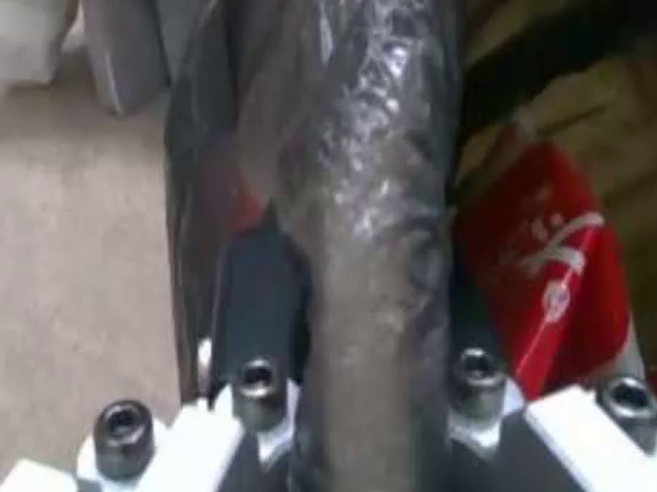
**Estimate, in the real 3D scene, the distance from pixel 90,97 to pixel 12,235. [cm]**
approx. 25.5 centimeters

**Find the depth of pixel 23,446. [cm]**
approx. 65.7 centimeters

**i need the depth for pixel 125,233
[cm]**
approx. 85.1 centimeters

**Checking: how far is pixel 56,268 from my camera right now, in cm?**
approx. 81.2 centimeters

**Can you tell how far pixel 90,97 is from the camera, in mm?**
approx. 1043 millimeters

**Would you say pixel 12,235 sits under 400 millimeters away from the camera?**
no

